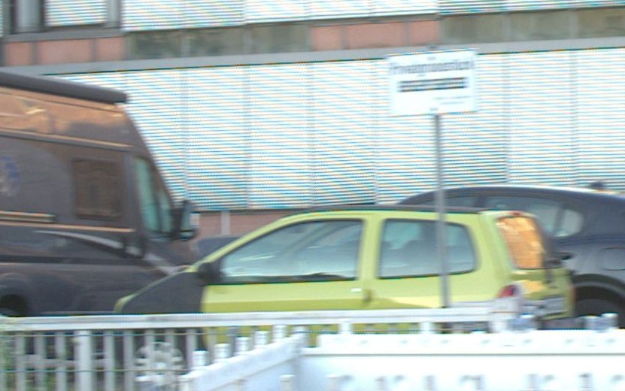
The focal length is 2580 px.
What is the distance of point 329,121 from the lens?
53344mm

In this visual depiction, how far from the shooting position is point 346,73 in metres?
53.2

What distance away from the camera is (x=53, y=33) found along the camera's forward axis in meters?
55.9

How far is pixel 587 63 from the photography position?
5139cm

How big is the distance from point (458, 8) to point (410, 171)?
11.2 ft

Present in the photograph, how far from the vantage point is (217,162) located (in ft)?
178

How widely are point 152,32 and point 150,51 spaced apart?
0.41m

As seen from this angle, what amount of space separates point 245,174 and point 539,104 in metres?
6.51

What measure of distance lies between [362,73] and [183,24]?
415 centimetres

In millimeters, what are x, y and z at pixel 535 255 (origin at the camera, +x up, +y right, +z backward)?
(-418, 1571, -18117)

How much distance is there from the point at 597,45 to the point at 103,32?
10962 millimetres

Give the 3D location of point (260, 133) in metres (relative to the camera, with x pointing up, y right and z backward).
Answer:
(1.29, -1.08, -53.83)

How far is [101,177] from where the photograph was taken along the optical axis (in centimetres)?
2183

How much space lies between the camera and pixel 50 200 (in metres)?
20.5

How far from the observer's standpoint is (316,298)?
18450 mm

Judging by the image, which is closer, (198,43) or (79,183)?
(79,183)

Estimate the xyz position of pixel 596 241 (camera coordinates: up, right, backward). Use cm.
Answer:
(-36, 225, -2039)

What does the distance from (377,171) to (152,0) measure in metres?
6.21

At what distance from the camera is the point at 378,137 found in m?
52.9
